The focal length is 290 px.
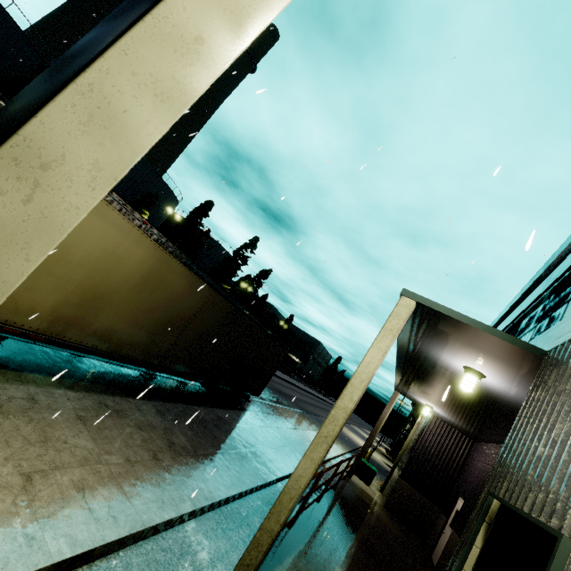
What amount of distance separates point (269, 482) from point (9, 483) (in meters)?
6.59

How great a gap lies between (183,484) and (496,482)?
519cm

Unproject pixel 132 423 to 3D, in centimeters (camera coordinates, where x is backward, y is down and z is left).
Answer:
(-629, 304, 337)

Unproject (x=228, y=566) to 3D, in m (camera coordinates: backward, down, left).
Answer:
(-4.75, 4.68, 0.94)

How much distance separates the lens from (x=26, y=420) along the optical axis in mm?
4426

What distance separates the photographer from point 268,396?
2364 cm

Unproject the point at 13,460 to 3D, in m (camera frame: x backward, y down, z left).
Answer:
(-3.70, 2.27, 3.52)

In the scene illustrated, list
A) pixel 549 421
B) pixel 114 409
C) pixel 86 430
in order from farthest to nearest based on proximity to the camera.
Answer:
1. pixel 114 409
2. pixel 86 430
3. pixel 549 421

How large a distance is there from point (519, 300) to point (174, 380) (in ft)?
36.9

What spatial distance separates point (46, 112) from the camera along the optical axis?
0.52m

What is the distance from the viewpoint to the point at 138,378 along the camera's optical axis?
8734 mm

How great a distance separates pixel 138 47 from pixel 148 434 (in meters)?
7.40

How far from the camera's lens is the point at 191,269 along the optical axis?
7.04m

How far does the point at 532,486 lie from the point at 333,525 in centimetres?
732

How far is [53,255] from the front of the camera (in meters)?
4.64

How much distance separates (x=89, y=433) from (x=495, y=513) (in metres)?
6.08

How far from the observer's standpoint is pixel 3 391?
4.66 m

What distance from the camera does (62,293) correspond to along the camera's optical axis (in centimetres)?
500

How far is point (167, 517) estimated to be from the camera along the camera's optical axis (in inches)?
178

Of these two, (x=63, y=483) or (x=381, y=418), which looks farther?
(x=381, y=418)

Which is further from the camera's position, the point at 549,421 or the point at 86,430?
the point at 86,430

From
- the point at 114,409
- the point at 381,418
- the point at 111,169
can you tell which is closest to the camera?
the point at 111,169

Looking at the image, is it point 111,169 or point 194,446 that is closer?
point 111,169
